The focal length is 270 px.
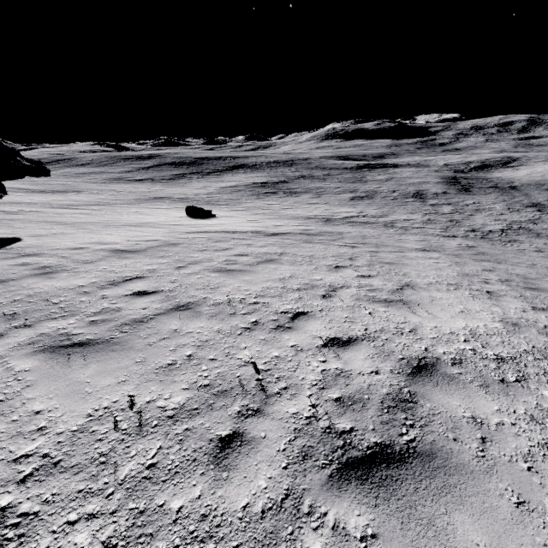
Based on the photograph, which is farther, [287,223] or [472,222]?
[472,222]

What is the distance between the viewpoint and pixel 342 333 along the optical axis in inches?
181

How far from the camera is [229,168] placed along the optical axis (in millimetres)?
62875

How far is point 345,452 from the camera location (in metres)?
2.57

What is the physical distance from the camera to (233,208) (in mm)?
26109

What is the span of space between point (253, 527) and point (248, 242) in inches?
401

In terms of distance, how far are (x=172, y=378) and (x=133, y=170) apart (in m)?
68.0

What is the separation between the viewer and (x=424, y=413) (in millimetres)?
3062

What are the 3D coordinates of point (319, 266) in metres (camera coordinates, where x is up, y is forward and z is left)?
(0.23, 8.70, -1.46)

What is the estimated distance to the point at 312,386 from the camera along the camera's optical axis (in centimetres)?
337

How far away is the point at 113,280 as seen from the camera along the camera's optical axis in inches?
252

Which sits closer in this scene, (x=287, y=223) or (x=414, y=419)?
(x=414, y=419)

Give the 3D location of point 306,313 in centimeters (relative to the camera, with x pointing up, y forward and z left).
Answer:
(-76, 525, -62)

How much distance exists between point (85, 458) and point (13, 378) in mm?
1755

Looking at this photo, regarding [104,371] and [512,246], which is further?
[512,246]

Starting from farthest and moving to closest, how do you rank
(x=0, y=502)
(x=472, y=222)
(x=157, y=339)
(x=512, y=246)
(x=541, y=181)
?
1. (x=541, y=181)
2. (x=472, y=222)
3. (x=512, y=246)
4. (x=157, y=339)
5. (x=0, y=502)

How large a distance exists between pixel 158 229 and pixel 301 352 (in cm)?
1158

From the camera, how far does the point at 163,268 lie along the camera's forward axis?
750cm

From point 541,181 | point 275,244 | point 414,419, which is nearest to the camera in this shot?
point 414,419

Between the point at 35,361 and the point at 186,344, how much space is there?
188cm

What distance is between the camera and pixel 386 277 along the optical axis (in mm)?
8070

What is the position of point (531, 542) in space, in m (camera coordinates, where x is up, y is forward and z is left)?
(-1.95, 1.99, -1.87)

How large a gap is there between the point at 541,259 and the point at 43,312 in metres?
20.1
